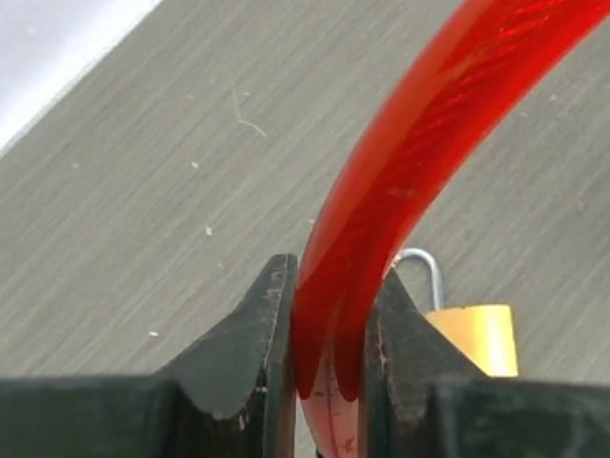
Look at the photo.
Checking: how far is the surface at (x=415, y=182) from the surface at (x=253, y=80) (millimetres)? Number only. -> 431
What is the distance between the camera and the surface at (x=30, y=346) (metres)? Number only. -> 0.475
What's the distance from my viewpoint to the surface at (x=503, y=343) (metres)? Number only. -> 0.346
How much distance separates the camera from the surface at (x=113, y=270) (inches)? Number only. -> 18.7
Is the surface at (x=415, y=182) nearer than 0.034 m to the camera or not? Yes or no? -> no
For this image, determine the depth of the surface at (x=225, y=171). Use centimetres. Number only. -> 47.1
